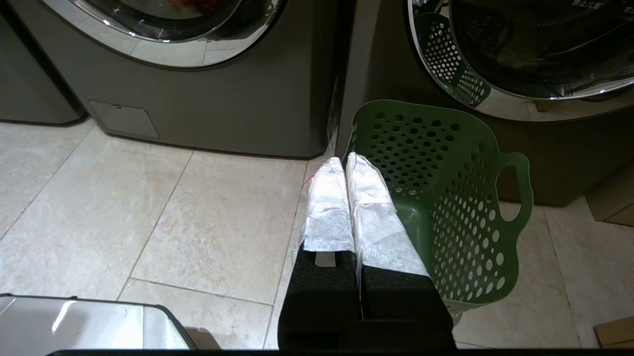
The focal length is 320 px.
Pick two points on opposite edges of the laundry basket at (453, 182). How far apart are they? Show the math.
Actual size ≈ 36.6 cm
Edges: (399, 101), (517, 278)
Apparent size = √((517 − 399)² + (278 − 101)²) = 213 px
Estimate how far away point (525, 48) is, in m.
0.54
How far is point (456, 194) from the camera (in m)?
0.70
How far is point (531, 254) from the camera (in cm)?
78.8
